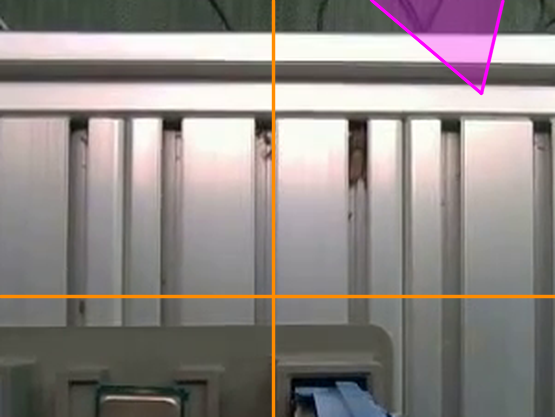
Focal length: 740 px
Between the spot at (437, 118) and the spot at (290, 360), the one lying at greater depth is the spot at (437, 118).
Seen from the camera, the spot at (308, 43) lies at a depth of 32.8 cm.
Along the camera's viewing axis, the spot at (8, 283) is 31.6 cm out.
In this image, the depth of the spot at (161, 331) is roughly 30.2 cm.
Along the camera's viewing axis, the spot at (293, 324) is 30.8 cm out.
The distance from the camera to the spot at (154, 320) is 31.1 cm.
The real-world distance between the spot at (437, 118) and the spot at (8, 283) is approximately 19.8 cm.
